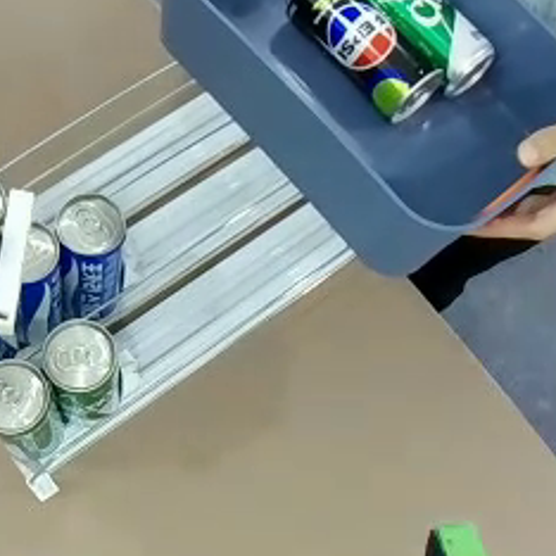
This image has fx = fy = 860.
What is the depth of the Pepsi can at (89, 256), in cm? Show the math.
Actual size: about 4.6 cm
Edges: (60, 256), (122, 256)
Size in pixels = 122 - 60 = 62 px
Depth = focal length * actual size / size in pixels = 860 * 4.6 / 62 = 63.8 cm
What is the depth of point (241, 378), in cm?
72.9
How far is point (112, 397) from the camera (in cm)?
66.3
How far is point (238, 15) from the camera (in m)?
0.669
